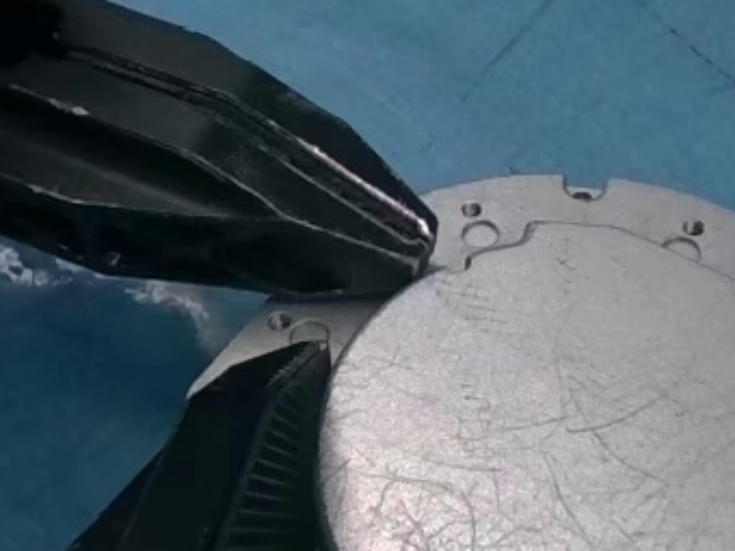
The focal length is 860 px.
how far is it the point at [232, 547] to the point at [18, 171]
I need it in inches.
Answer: ~2.2 inches.
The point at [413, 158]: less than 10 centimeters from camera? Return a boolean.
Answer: False
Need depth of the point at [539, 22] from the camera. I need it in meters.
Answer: ~0.193 meters.
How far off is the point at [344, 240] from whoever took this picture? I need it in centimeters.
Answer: ~10.5 centimeters.
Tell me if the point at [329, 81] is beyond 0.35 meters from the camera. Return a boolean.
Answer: False
